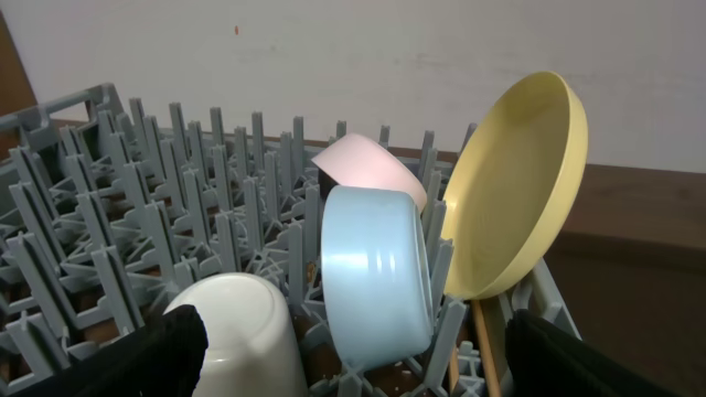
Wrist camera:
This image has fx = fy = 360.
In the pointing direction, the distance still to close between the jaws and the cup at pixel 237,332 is 41 mm.
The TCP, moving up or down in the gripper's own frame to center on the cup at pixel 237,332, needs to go 46 mm down.
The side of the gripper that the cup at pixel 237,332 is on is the left.
